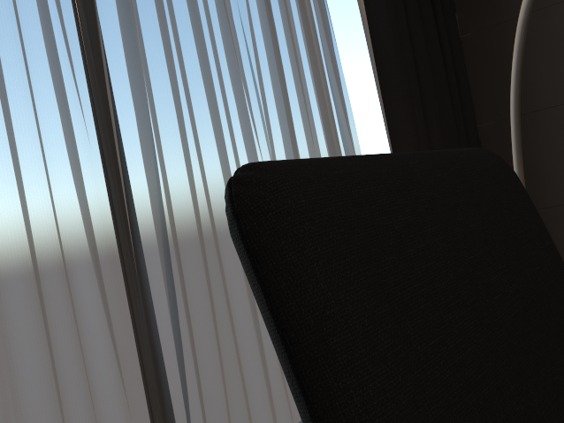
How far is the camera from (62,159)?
2.45 meters

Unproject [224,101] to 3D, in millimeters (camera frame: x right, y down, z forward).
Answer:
(-244, -468, 3337)

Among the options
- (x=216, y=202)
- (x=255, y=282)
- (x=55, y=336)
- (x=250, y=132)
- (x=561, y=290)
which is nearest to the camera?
(x=255, y=282)

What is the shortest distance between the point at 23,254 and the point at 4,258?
0.05 meters

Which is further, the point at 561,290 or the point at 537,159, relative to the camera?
the point at 537,159

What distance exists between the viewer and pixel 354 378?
1.07 ft

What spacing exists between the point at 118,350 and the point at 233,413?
66cm

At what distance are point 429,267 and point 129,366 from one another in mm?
2291

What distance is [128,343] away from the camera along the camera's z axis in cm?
259

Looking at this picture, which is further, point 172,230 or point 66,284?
point 172,230

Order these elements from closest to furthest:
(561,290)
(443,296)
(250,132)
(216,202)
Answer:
(443,296) → (561,290) → (216,202) → (250,132)

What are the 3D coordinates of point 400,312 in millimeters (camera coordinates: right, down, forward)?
(56, 47, 366)

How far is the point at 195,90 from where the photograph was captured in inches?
126

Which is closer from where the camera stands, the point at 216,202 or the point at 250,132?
the point at 216,202

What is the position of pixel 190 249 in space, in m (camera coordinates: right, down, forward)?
(-0.34, 0.14, 2.96)

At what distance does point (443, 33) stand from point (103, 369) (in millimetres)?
3659

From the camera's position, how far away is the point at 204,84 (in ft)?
10.5

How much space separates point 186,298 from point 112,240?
40cm

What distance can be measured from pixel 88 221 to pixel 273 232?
7.20 ft

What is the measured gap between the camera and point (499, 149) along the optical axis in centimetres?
565

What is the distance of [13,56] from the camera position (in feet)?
7.79

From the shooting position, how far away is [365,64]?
203 inches

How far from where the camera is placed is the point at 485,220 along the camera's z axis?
1.65 feet
